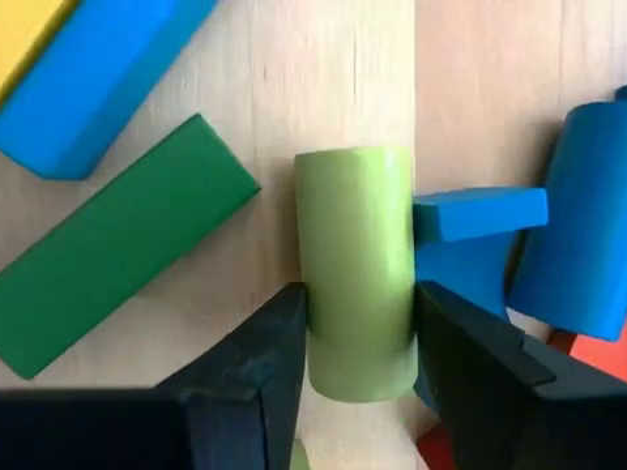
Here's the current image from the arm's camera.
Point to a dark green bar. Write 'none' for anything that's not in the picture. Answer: column 107, row 246
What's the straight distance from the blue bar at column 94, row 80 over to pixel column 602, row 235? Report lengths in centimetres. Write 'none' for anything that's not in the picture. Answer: 12.2 cm
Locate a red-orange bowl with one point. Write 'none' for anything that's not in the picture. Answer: none
